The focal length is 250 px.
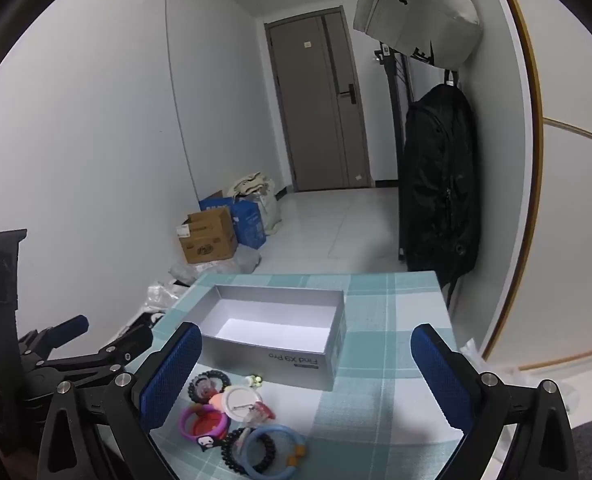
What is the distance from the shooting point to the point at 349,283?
0.398 m

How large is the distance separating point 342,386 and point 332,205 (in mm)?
1980

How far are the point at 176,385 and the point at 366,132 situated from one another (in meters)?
2.552

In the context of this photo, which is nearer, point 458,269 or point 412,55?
point 412,55

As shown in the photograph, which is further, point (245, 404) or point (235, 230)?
point (235, 230)

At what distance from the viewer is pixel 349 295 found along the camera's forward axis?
0.369 m

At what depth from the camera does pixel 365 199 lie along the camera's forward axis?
2163 millimetres

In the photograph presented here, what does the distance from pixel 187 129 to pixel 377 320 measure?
148.9cm

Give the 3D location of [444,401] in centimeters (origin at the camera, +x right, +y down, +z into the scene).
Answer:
(5.2, 5.6, 6.3)

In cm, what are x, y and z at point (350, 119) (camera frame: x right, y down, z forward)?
(51.9, -120.4, 223.7)

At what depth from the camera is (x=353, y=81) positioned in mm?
2047

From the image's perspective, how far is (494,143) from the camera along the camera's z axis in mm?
316

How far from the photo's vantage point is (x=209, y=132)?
1.519m

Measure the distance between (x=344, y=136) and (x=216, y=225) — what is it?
1.741m

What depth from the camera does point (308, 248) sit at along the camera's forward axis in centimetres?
149.0

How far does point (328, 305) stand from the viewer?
294 millimetres

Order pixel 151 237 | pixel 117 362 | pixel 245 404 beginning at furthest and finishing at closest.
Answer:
pixel 151 237, pixel 245 404, pixel 117 362

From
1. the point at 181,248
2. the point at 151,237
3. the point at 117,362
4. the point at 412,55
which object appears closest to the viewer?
the point at 117,362

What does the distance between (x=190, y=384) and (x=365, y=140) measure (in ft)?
8.153

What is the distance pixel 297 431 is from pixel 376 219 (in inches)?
65.76

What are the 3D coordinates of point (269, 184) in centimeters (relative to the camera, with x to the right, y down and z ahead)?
(-19.3, -40.1, 175.9)

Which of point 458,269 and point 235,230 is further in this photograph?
point 235,230

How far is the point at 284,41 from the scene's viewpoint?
203.1cm
